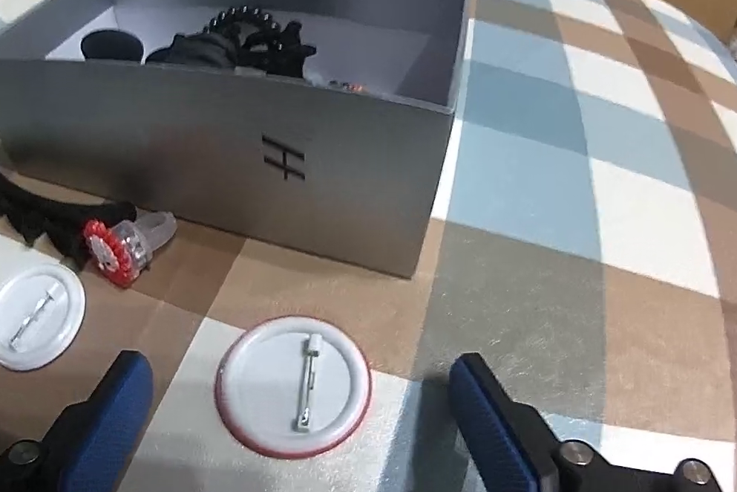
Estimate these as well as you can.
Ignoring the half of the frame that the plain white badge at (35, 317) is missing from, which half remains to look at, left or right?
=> left
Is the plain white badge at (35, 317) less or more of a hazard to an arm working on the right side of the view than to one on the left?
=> less
